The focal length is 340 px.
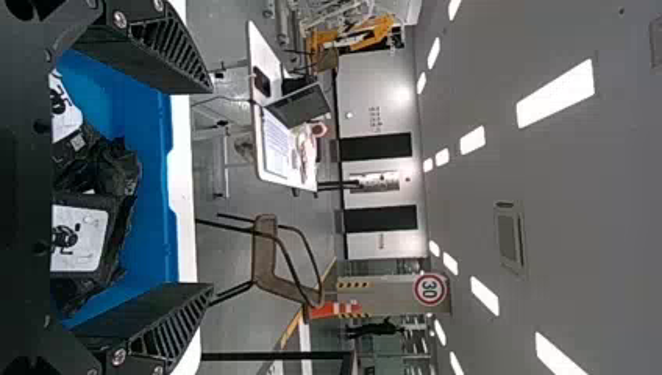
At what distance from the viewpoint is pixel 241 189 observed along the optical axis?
9.523 ft

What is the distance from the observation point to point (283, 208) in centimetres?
424.5

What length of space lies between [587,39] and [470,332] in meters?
5.340

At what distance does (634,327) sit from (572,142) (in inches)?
55.06

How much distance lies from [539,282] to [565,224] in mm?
879

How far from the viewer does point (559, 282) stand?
3.084m

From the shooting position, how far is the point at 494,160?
456.2 cm

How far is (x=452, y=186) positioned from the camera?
6950 millimetres

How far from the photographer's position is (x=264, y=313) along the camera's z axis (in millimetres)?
3264

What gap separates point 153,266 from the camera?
0.436 meters

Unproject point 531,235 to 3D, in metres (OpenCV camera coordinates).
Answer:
(2.077, 0.524, 3.585)

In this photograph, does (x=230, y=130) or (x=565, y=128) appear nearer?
(x=230, y=130)

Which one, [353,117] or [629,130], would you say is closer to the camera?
[629,130]

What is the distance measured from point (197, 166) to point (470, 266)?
529.7 cm

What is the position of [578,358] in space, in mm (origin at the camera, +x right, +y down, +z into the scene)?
(2073, 1480, 2879)

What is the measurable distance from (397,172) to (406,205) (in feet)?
3.138

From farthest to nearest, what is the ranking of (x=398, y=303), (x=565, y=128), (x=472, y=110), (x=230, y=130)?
1. (x=398, y=303)
2. (x=472, y=110)
3. (x=565, y=128)
4. (x=230, y=130)

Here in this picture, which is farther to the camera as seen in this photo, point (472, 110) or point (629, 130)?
point (472, 110)

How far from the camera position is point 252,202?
3.133 meters

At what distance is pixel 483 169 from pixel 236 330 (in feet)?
13.267

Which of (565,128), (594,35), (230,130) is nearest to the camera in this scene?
(230,130)

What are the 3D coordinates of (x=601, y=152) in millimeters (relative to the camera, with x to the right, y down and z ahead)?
(1909, -242, 2416)

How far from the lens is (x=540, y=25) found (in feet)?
10.299
